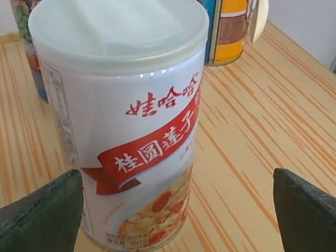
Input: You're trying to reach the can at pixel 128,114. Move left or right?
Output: Left.
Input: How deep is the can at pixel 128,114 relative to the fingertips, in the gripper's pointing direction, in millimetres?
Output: 5 mm.
